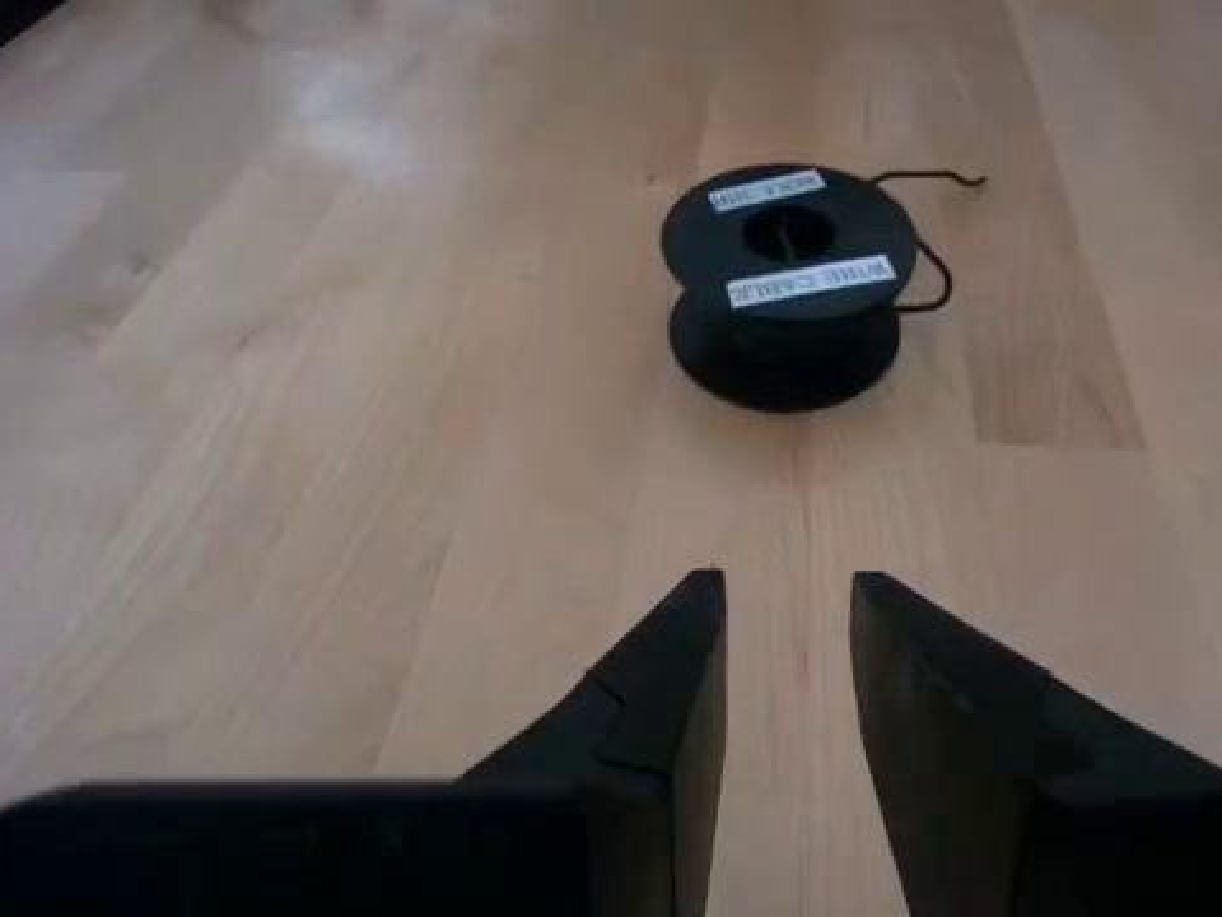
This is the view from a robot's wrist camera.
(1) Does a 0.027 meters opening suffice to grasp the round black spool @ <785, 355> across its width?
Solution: No.
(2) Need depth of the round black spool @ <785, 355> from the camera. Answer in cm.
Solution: 22.0
